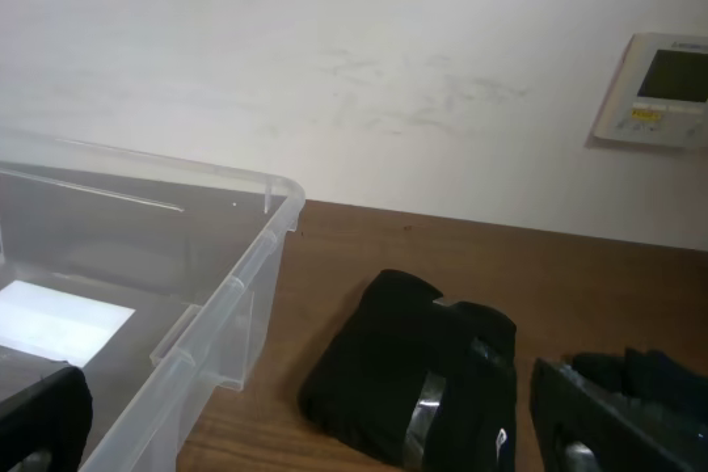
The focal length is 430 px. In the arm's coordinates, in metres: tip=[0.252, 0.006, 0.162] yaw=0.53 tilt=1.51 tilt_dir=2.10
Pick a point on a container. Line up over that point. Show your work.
Container: pixel (96, 241)
Spot straight below the gripper: below the image
Gap right in the image: about -0.177 m
Gap up in the image: about 0.284 m
Image right, in the arm's axes = (cos(yaw), sin(yaw)) = (cos(0.53), sin(0.53)) = (0.863, 0.506)
Image up, in the arm's axes = (-sin(yaw), cos(yaw)) = (-0.506, 0.863)
Move = gap right * image right + gap up * image up = -0.177 * (0.863, 0.506) + 0.284 * (-0.506, 0.863) = (-0.296, 0.156) m
New position = tip + move = (0.252, 0.006) + (-0.296, 0.156) = (-0.044, 0.162) m
Distance to move = sqrt((-0.296)^2 + 0.156^2) = 0.335 m
Lined up before moving (within 0.02 m)? 0.335 >= 0.02, so no
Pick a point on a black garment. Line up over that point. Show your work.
Black garment: pixel (408, 338)
Spot straight below the gripper: below the image
Gap right in the image: about 0.093 m
Gap up in the image: about 0.167 m
Image right, in the arm's axes = (cos(yaw), sin(yaw)) = (cos(0.53), sin(0.53)) = (0.863, 0.506)
Image up, in the arm's axes = (-sin(yaw), cos(yaw)) = (-0.506, 0.863)
Move = gap right * image right + gap up * image up = 0.093 * (0.863, 0.506) + 0.167 * (-0.506, 0.863) = (-0.004, 0.191) m
New position = tip + move = (0.252, 0.006) + (-0.004, 0.191) = (0.248, 0.197) m
Distance to move = sqrt((-0.004)^2 + 0.191^2) = 0.191 m
Lined up before moving (within 0.02 m)? 0.191 >= 0.02, so no
